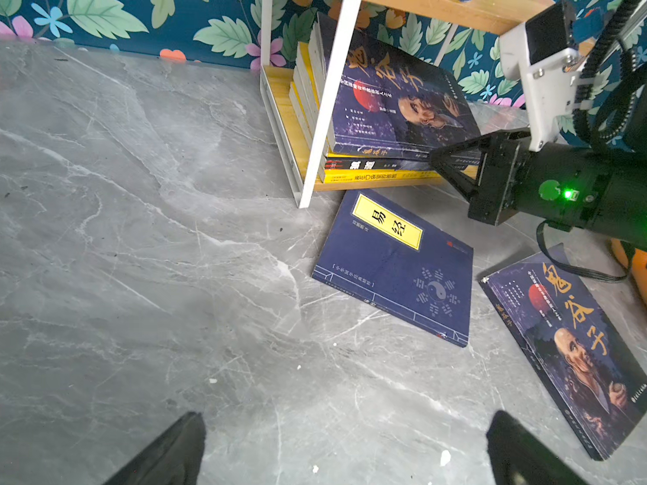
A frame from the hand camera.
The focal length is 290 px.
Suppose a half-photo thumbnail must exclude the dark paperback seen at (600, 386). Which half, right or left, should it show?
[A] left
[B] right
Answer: [A] left
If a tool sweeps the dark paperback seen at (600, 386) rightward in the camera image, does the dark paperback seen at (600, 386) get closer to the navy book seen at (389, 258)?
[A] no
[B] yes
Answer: [A] no
